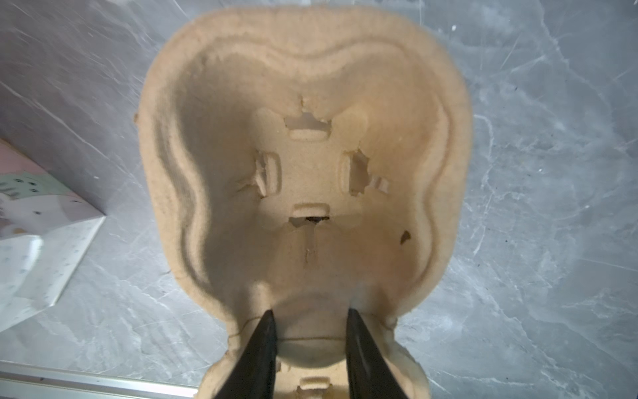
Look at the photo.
What's the range from the camera to the surface at column 564, row 155? (in m)
Answer:
approximately 0.205 meters
I'd like the distance from the camera to the cup carrier at pixel column 311, row 173. (in m)
Answer:
approximately 0.111 meters
Depth of the surface at column 248, row 312 from the viewer? (in m)
Answer:
approximately 0.090 meters
What is the depth value of the surface at column 332, row 292? (in m)
Answer:
approximately 0.091 meters
Between the surface at column 524, row 205 and the cup carrier at pixel column 311, row 173, what's the distance? (in m)
Answer:
approximately 0.226 meters
What's the distance from my viewpoint to the surface at column 524, row 205? (in m)
Answer:
approximately 0.211 meters
How far from the surface at column 564, row 155 is the surface at column 50, row 332? (in m)
Answer:
approximately 0.541 meters
